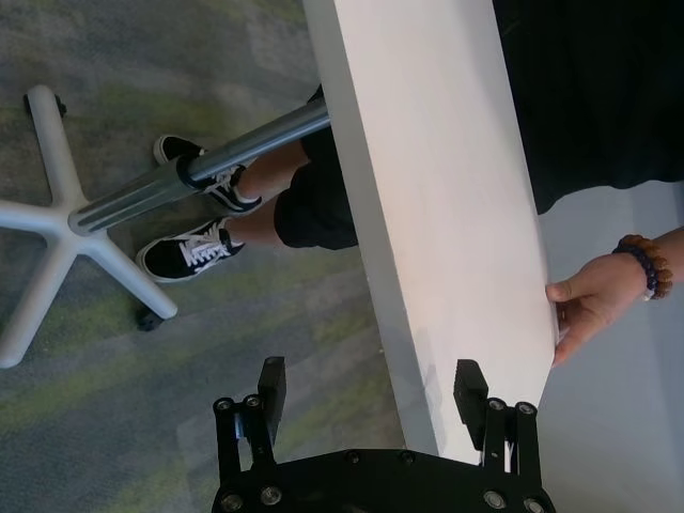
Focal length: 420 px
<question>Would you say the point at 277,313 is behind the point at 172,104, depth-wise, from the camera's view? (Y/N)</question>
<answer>Y</answer>
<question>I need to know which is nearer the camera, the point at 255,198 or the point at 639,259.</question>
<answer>The point at 639,259</answer>
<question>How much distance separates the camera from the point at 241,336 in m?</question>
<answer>1.100 metres</answer>
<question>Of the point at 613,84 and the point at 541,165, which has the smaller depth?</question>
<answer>The point at 613,84</answer>
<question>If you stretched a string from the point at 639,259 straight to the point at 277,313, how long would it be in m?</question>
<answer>0.926 metres</answer>
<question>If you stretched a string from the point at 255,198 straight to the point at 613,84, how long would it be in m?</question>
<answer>0.800 metres</answer>
